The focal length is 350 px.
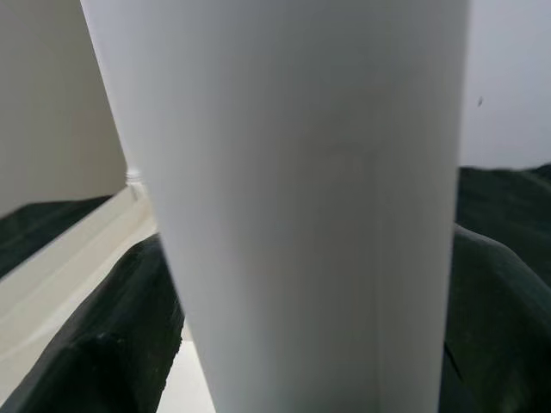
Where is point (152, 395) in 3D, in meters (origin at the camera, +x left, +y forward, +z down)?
(0.024, 0.067, 0.038)

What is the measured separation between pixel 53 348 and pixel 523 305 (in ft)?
0.268

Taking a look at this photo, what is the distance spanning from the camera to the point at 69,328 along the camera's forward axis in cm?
6.0

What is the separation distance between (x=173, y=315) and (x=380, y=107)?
0.185 feet

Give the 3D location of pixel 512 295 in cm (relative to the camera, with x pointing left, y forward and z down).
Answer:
(-4.3, 6.2, 1.7)

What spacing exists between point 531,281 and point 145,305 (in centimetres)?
7.1

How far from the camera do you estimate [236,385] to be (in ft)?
0.223

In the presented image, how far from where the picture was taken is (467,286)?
0.230 feet

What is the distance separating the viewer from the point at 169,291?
7.0 centimetres

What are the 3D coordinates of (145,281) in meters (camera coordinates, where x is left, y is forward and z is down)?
(0.024, 0.066, 0.015)

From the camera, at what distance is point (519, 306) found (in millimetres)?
60

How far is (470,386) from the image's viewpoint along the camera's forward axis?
0.069 m

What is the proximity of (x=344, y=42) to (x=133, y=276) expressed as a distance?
0.055m

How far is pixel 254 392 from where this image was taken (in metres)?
0.066

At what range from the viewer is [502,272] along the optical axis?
65 millimetres

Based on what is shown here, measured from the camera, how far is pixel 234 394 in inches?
2.72
